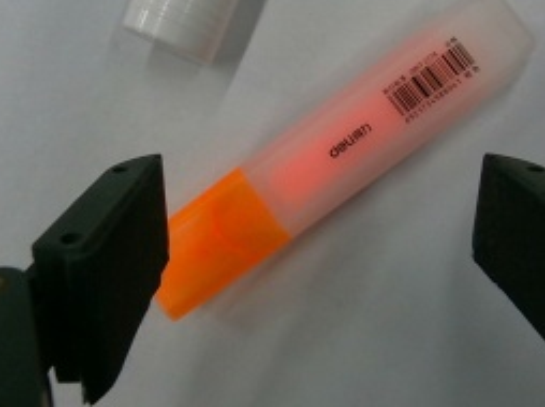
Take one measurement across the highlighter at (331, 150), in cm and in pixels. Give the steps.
Physical size ≈ 2.3 cm
Opposite edges: (307, 116), (360, 189)
Size in pixels = sqrt((360 - 307)^2 + (189 - 116)^2) = 90 px
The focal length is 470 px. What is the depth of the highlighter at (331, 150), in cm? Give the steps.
Distance from the camera = focal length * physical size / size in pixels = 470 * 2.3 / 90 = 12.0 cm
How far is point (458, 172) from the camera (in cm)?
13.0
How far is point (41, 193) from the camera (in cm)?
14.3
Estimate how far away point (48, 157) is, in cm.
14.3
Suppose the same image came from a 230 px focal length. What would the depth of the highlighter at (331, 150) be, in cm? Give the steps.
Distance from the camera = focal length * physical size / size in pixels = 230 * 2.3 / 90 = 5.9 cm
